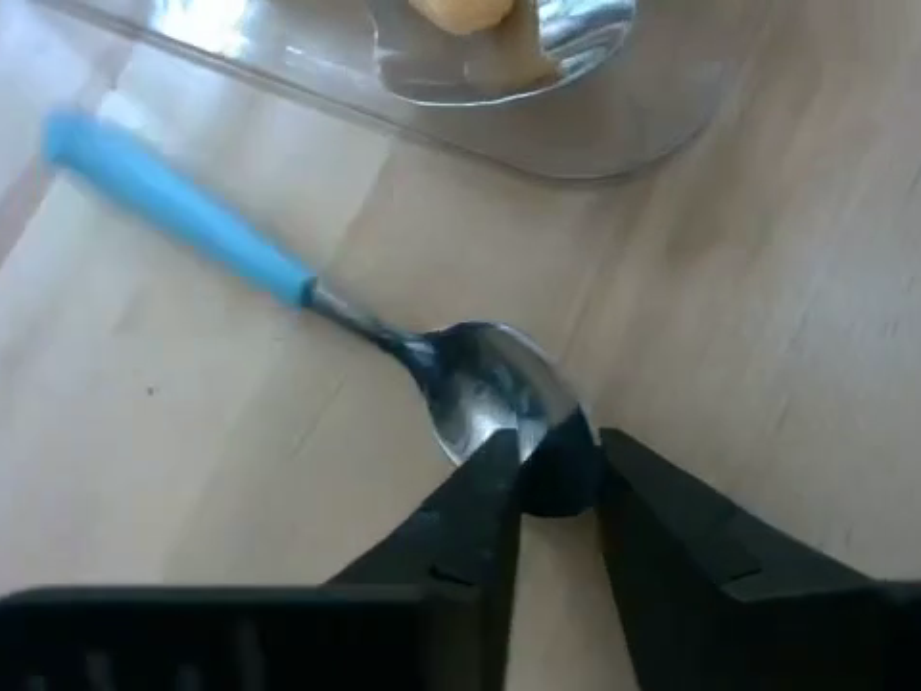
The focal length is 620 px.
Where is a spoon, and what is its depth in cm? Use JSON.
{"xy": [426, 58], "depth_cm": 13.5}
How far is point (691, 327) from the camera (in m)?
0.11
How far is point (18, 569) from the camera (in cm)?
13.7
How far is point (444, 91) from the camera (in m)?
0.13
